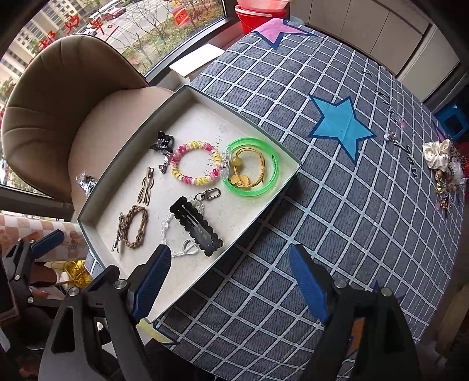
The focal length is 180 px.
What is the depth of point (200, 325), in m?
0.215
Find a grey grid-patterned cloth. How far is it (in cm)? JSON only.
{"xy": [368, 221], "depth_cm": 20.6}
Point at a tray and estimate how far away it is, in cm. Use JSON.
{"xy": [189, 115], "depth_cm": 25.9}
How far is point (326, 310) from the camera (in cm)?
6.2
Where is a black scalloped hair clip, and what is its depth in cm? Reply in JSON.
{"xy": [191, 220], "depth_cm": 22.5}
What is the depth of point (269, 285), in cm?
21.4
